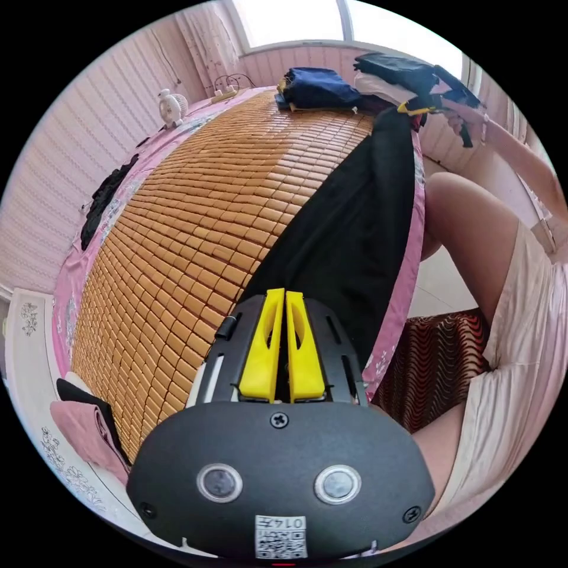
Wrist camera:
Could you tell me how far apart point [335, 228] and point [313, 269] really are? 0.096 m.
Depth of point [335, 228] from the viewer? 0.306 m.
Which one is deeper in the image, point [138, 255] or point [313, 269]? Point [138, 255].
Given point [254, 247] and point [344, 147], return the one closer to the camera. Point [254, 247].
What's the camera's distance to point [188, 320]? 0.315 m.
